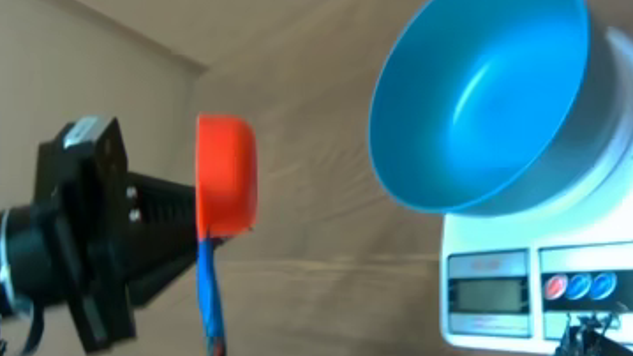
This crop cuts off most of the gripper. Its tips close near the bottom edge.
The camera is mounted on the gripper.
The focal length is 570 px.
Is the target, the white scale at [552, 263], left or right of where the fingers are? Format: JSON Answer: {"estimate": "right"}
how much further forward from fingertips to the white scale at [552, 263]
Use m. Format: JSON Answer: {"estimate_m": 0.213}
